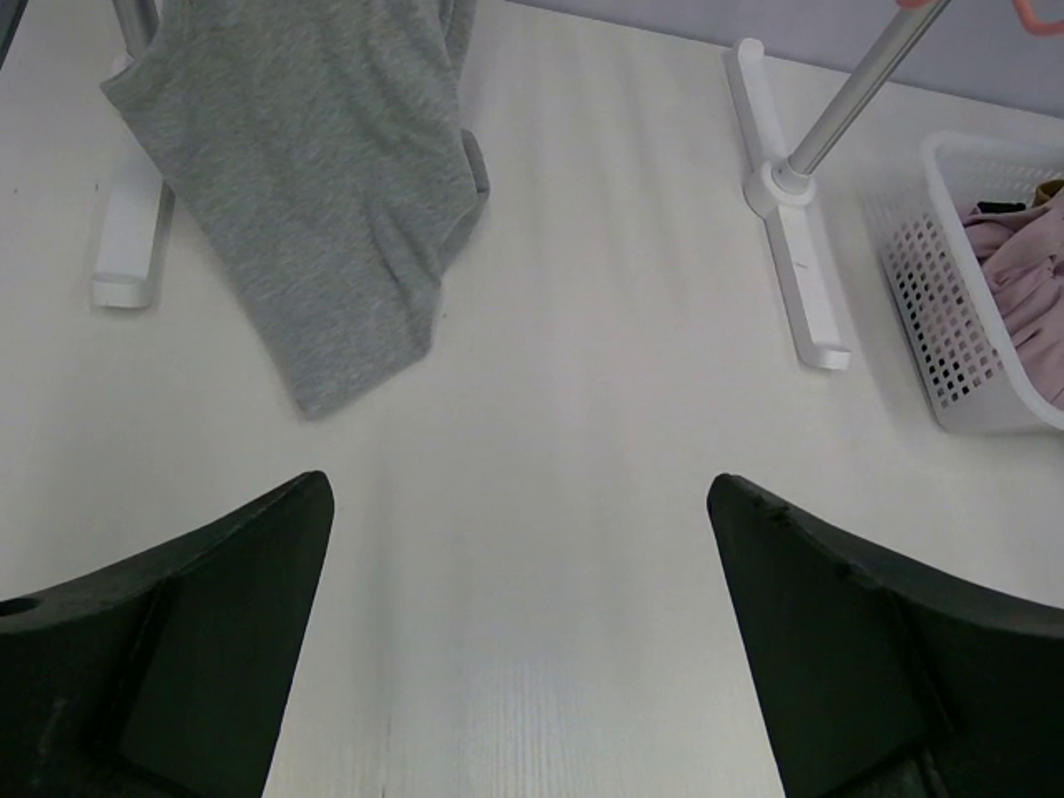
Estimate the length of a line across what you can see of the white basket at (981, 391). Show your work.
True size ≈ 24.6 cm
Edge pixels: (970, 137), (970, 433)
Size in the image = 433 − 137 = 296 px
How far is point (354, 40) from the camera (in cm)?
35.6
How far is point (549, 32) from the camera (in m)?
0.617
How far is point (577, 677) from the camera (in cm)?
38.3
